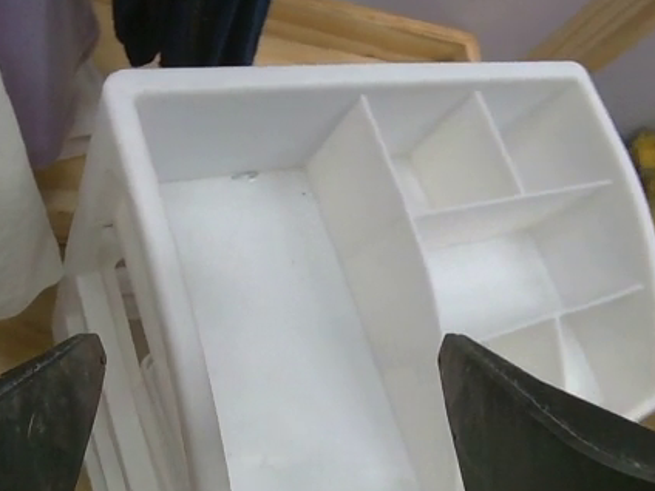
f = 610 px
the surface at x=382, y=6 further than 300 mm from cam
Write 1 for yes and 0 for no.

1

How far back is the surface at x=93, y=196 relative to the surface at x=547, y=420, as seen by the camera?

127 mm.

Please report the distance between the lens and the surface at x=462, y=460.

135 mm.

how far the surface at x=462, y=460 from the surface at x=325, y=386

110 mm.

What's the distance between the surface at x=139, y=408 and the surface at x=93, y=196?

95 mm.

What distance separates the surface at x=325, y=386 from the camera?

240 mm.

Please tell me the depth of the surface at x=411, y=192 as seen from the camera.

300 mm.

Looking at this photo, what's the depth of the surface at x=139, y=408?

255 mm.

